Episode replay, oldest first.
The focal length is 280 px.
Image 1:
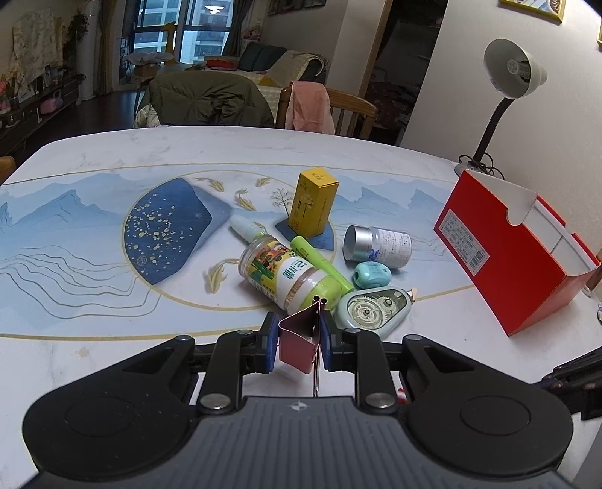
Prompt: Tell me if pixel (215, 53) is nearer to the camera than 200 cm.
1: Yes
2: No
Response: 2

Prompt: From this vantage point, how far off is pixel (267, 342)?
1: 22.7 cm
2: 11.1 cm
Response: 2

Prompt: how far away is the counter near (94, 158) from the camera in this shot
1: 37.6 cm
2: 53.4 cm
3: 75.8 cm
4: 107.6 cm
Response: 1

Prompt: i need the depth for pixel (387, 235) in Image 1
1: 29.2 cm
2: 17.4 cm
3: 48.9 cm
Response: 1

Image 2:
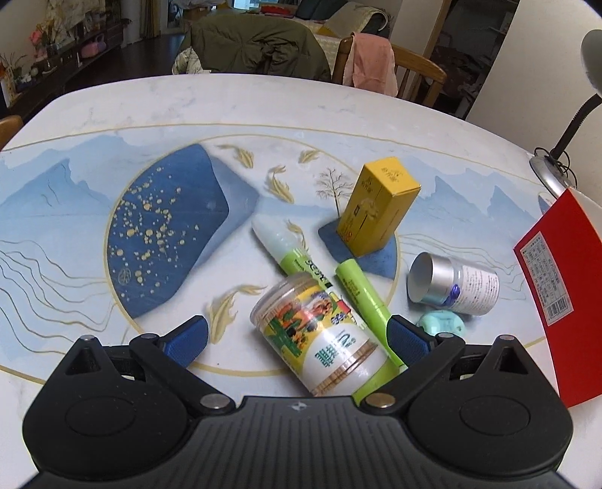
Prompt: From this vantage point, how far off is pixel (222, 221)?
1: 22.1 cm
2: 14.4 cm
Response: 1

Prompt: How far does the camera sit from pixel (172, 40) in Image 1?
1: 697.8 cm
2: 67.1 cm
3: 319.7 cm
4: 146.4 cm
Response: 3

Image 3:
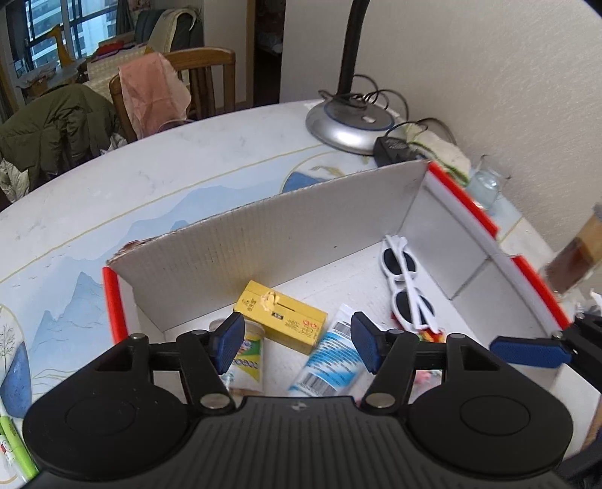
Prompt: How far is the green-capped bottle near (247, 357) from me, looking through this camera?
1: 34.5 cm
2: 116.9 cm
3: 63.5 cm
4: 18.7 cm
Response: 4

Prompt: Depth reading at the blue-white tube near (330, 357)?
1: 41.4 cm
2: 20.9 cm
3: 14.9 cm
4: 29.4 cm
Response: 2

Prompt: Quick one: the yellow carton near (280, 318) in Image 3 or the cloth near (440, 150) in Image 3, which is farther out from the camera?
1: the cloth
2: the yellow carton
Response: 1

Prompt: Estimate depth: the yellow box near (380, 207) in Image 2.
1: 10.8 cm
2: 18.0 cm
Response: 2

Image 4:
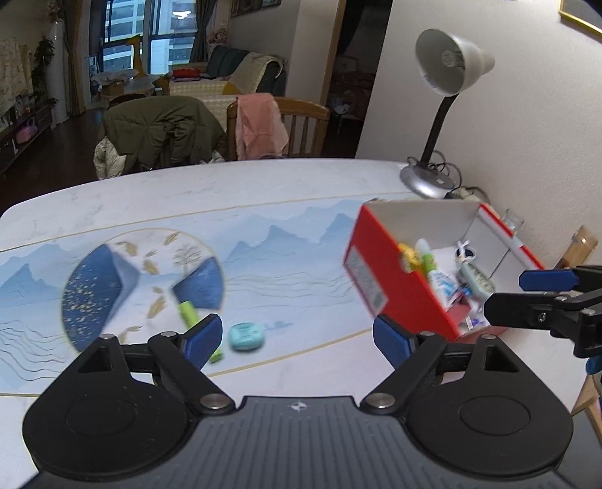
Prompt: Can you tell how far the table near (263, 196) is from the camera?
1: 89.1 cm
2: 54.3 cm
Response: 2

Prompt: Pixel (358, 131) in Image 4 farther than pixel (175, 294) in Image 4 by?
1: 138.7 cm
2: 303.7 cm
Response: 2

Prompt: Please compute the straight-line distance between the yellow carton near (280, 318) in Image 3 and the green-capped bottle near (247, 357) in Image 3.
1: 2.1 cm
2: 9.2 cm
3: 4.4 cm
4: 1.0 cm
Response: 3

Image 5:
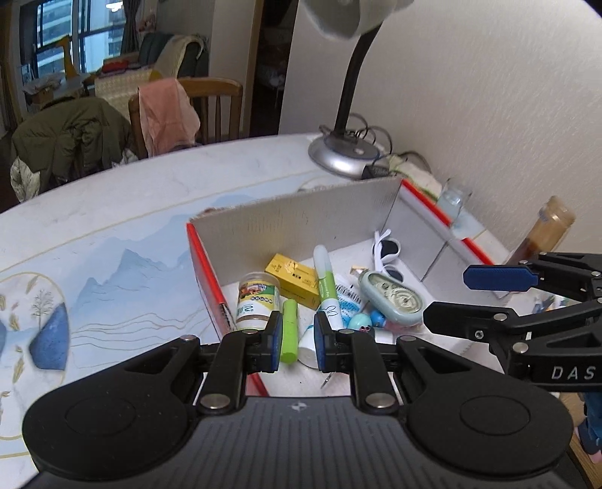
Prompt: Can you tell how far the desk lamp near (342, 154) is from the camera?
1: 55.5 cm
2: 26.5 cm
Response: 1

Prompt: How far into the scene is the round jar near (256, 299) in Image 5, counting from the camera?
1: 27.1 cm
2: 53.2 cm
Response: 1

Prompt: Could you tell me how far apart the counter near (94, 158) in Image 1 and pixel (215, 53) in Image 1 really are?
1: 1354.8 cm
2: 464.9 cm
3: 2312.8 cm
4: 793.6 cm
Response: 2

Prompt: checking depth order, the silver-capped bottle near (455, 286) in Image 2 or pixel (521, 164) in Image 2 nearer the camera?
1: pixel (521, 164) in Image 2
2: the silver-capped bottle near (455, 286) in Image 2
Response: 2

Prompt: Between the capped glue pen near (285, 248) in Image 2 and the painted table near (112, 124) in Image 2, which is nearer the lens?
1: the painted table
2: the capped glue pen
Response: 2

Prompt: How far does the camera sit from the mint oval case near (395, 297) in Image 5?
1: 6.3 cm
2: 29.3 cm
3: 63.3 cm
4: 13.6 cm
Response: 2

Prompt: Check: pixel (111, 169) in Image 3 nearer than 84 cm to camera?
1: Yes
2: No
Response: 1

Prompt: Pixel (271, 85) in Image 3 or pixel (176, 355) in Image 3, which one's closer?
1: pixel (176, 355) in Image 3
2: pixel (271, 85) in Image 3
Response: 1

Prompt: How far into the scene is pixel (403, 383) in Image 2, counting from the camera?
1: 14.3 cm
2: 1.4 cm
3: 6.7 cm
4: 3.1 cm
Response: 3

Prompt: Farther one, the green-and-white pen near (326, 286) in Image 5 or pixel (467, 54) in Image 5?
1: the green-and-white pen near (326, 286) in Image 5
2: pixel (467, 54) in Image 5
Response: 2

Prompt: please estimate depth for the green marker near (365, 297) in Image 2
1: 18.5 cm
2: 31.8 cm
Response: 1

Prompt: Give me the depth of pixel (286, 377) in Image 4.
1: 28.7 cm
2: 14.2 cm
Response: 1

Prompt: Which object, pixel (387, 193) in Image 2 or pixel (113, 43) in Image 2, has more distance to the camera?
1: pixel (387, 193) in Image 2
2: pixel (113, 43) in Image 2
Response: 2

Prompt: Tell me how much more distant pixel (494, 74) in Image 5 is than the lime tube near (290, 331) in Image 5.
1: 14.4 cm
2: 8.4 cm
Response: 1

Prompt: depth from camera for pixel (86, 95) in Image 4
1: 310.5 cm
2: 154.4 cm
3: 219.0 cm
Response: 1

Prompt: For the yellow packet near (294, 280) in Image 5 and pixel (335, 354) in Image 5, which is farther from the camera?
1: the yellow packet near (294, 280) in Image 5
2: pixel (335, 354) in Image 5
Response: 1

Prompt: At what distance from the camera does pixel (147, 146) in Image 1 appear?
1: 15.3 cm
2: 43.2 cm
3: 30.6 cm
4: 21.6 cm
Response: 2

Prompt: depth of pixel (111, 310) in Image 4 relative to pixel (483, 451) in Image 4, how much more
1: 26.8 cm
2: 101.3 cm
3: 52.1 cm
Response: 1

